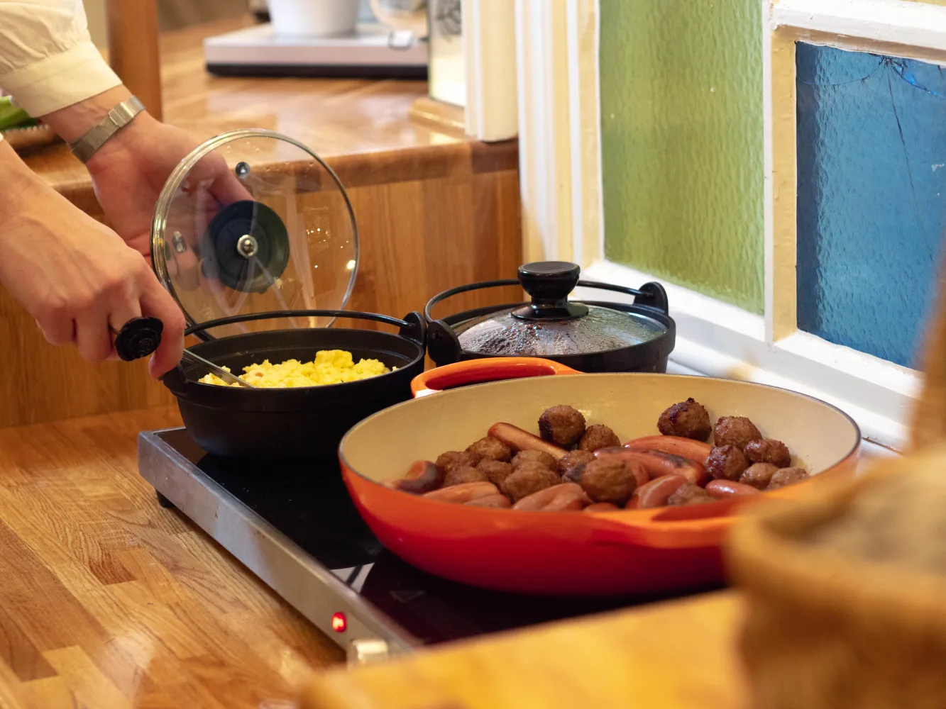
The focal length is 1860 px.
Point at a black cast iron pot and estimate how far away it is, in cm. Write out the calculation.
Location: (292, 407)
Edge pixels: (181, 412), (423, 356)
Span in the image = sqrt((423 - 181)^2 + (412 - 356)^2) = 248 px
Physical span: about 17.3 cm
Distance from the camera = focal length * physical span / span in the image = 1860 * 17.3 / 248 = 129.8 cm
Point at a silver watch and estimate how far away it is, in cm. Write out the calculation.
Location: (106, 129)
Edge pixels: (74, 155), (139, 101)
Span in the image = sqrt((139 - 74)^2 + (155 - 101)^2) = 85 px
Physical span: about 6.8 cm
Distance from the camera = focal length * physical span / span in the image = 1860 * 6.8 / 85 = 148.8 cm
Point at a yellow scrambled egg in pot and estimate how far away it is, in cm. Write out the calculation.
Location: (306, 371)
Edge pixels: (199, 380), (386, 367)
Span in the image = sqrt((386 - 199)^2 + (380 - 367)^2) = 187 px
Physical span: about 13.9 cm
Distance from the camera = focal length * physical span / span in the image = 1860 * 13.9 / 187 = 138.3 cm
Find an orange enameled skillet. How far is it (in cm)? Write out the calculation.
Location: (570, 535)
Edge pixels: (350, 486), (854, 464)
Span in the image = sqrt((854 - 350)^2 + (486 - 464)^2) = 504 px
Physical span: about 30.3 cm
Distance from the camera = focal length * physical span / span in the image = 1860 * 30.3 / 504 = 111.8 cm
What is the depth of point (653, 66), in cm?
153.4
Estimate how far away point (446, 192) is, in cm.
171.0
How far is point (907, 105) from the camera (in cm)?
126.6
